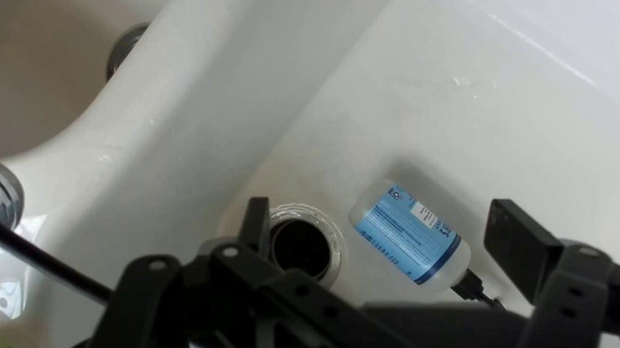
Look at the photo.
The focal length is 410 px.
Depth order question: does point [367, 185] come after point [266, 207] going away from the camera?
Yes.

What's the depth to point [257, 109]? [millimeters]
It's 389 mm away.

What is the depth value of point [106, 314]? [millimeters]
Depth: 90 mm.

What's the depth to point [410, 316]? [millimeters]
Point [410, 316] sits about 94 mm away.

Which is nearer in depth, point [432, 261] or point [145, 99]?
Going with point [145, 99].

